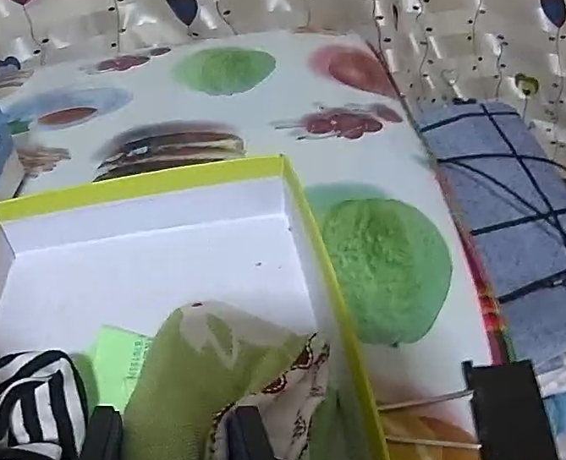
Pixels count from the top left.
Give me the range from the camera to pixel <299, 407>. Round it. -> It's 0.13 m away.
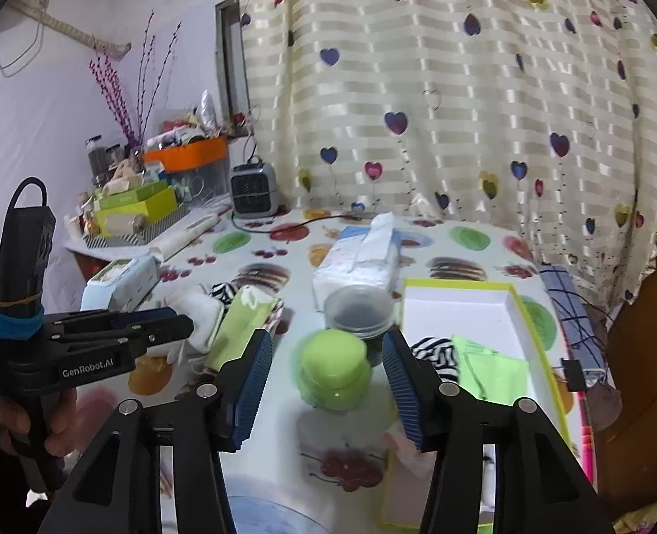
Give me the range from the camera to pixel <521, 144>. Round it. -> It's 0.49 m away.
